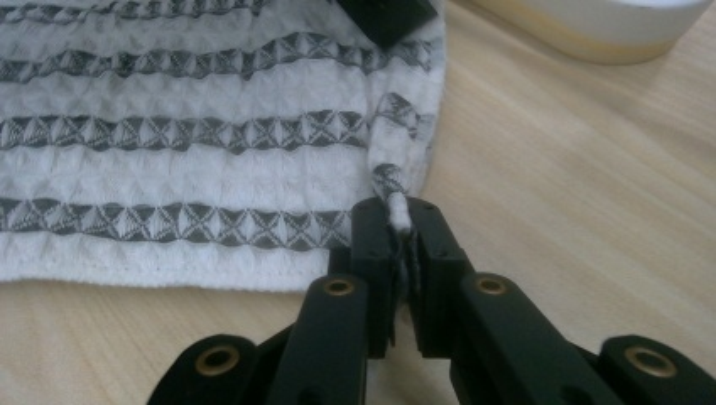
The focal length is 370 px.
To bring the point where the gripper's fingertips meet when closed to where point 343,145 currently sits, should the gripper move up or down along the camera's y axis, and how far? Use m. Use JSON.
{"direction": "up", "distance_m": 0.022}

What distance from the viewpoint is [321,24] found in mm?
135

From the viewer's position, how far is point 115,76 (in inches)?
5.28

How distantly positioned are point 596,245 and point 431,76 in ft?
0.240

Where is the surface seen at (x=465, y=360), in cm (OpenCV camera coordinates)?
(2.0, 3.0, 6.9)

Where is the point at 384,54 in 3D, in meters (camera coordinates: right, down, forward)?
(0.009, -0.051, 0.125)

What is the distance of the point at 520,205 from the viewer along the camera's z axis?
0.388 ft

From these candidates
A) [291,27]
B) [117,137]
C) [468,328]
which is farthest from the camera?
[291,27]

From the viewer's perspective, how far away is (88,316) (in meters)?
0.107

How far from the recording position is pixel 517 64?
145 millimetres

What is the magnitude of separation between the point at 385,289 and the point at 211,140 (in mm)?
73

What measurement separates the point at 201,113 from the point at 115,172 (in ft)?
0.103

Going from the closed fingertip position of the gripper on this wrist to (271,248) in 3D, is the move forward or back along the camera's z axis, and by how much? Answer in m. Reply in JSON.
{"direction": "back", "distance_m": 0.018}

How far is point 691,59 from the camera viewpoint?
5.65 inches

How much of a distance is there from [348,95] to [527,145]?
0.066 metres

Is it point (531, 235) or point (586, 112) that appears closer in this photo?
point (531, 235)

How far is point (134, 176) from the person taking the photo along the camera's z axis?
0.348 ft

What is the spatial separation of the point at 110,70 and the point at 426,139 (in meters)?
0.121

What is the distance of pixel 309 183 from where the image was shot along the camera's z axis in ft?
0.324

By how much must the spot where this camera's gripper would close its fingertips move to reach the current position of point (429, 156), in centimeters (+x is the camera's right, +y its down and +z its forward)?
(1.5, -2.2, 0.9)

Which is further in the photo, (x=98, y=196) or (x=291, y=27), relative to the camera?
(x=291, y=27)

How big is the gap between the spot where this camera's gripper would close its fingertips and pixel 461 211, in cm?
2.6

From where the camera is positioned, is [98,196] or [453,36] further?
[453,36]

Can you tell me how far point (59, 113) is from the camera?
124 mm

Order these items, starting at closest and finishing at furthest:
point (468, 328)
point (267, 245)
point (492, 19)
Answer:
point (468, 328) → point (267, 245) → point (492, 19)

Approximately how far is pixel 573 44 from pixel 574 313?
10.2 cm

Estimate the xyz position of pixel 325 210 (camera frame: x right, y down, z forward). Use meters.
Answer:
(-0.008, 0.002, 0.096)
